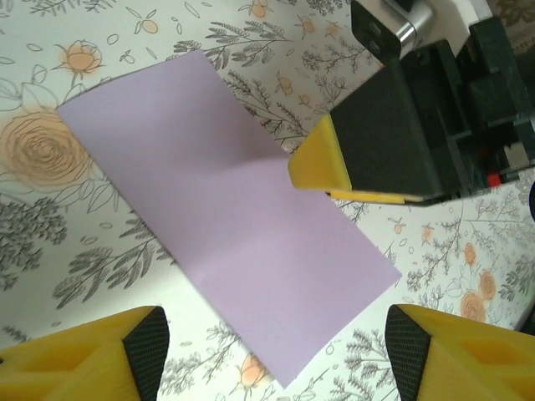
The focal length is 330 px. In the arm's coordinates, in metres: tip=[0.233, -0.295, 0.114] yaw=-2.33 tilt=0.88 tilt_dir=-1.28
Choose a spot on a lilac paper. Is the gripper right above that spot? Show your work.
Lilac paper: pixel (282, 265)
Where the gripper would land: (182, 309)
Gap right in the picture ≈ 0.064 m
Gap up in the picture ≈ 0.025 m
Picture right, in the arm's axes = (cos(yaw), sin(yaw)) = (cos(-2.33), sin(-2.33)) = (-0.688, -0.725)
Picture up, in the arm's axes = (-sin(yaw), cos(yaw)) = (0.725, -0.688)
Move = gap right × picture right + gap up × picture up = 0.064 × (-0.688, -0.725) + 0.025 × (0.725, -0.688) = (-0.026, -0.064) m
Target = tip + move = (0.233, -0.295) + (-0.026, -0.064) = (0.207, -0.359) m
Distance to move = √((-0.026)² + (-0.064)²) = 0.069 m
Lined up (within 0.02 m)? 0.069 ≥ 0.02, so no
